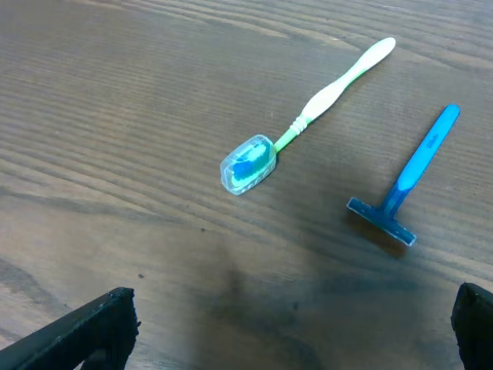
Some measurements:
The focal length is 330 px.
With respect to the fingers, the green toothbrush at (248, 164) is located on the left.
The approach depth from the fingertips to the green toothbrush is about 11.1 cm.
